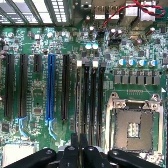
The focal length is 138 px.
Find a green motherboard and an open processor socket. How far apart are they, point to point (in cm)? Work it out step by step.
Green motherboard: at (39, 105), depth ≈ 20.0 cm
Open processor socket: at (132, 128), depth ≈ 18.8 cm
Offset across the image ≈ 13.3 cm
Depth offset = 20.0 - 18.8 = 1.2 cm
Straight-line distance = √(offset across the image² + depth offset²) = √(13.3² + 1.2²) = 13.4 cm
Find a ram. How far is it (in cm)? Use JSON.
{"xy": [79, 105], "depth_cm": 19.2}
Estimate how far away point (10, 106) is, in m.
0.197
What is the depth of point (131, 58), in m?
0.191
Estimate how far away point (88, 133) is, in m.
0.192
